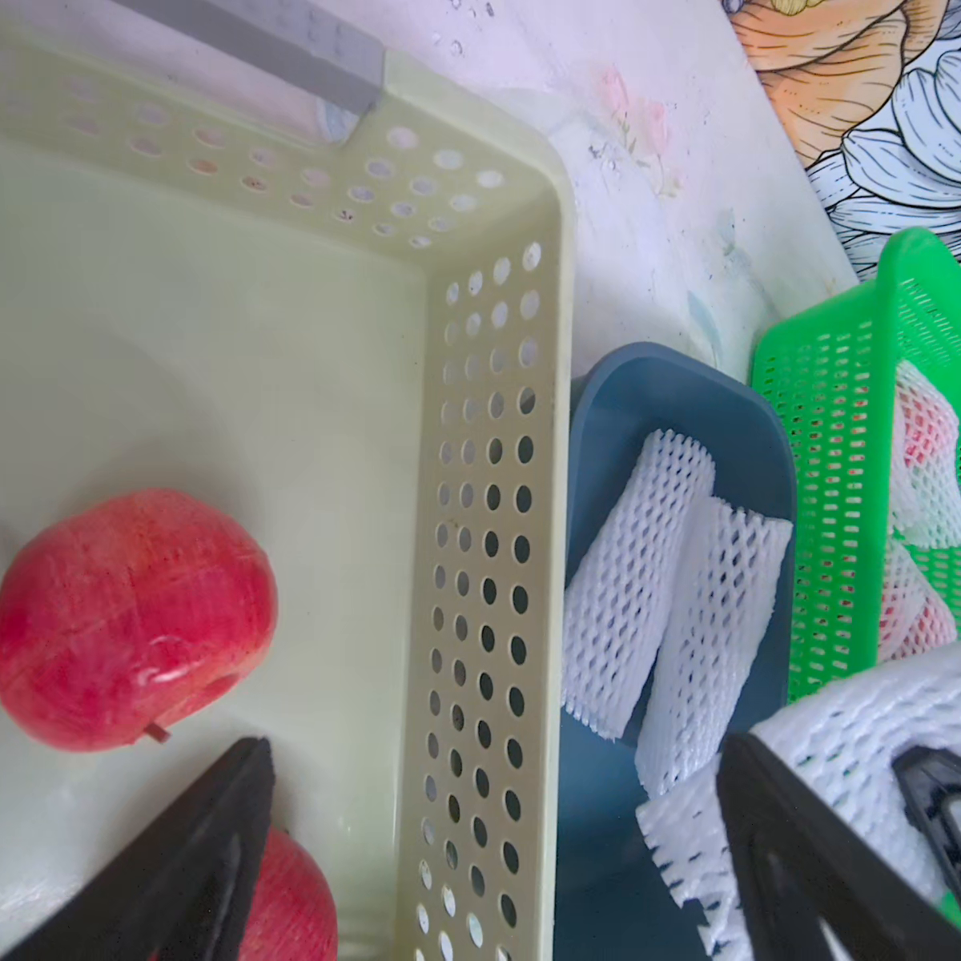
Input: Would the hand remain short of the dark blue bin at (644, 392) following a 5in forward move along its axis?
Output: yes
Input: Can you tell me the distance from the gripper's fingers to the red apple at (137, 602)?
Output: about 3.6in
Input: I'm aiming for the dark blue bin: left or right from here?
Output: right
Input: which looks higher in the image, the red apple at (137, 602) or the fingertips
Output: the red apple at (137, 602)
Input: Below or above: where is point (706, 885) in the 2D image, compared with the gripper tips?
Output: below
